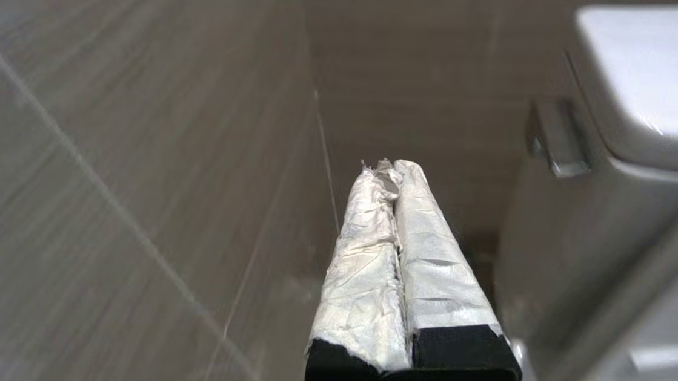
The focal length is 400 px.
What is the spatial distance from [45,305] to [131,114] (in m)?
0.118

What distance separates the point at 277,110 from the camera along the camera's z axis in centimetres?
51.1

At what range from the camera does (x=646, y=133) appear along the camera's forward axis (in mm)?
245

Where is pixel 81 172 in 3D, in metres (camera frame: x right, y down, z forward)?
(-0.136, -0.010, 0.211)

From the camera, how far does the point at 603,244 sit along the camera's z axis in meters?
0.289

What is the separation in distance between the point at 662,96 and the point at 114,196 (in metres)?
0.355

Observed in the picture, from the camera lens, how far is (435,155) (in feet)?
2.195

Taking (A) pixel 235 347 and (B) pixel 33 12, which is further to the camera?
(A) pixel 235 347

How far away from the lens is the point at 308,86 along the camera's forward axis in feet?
2.109

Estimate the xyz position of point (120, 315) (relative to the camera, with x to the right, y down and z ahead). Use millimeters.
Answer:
(-134, 77, 243)

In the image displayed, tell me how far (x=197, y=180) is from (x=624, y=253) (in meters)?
0.337

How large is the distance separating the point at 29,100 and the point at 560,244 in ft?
1.276

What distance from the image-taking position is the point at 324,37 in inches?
21.81

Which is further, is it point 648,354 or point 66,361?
point 648,354

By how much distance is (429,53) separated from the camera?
1.791 ft

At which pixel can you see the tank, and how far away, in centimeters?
(647, 77), 26.7 centimeters

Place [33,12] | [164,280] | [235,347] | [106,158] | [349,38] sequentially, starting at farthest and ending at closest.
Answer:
[349,38], [235,347], [164,280], [106,158], [33,12]

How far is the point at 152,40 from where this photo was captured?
0.865 feet
